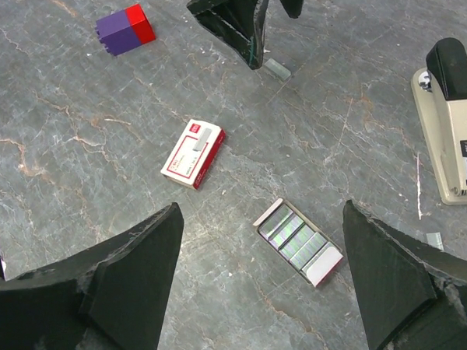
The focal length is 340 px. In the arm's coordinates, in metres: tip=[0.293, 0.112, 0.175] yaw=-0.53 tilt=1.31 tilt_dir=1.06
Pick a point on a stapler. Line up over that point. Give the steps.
Stapler: at (442, 82)
Going straight down, the gripper lands at: (277, 267)
Error right in the image ≈ 0.154 m
Error up in the image ≈ 0.154 m
Image right, in the arm's axes = (cos(yaw), sin(yaw)) = (cos(-0.53), sin(-0.53)) = (0.863, -0.506)
Image up, in the arm's axes = (-sin(yaw), cos(yaw)) = (0.506, 0.863)
Move = error right × image right + error up × image up = 0.154 × (0.863, -0.506) + 0.154 × (0.506, 0.863) = (0.211, 0.055) m
Goal = tip + move = (0.293, 0.112) + (0.211, 0.055) = (0.504, 0.167) m
Distance to move = √(0.211² + 0.055²) = 0.218 m
Lined up already (within 0.02 m)? 0.218 ≥ 0.02, so no
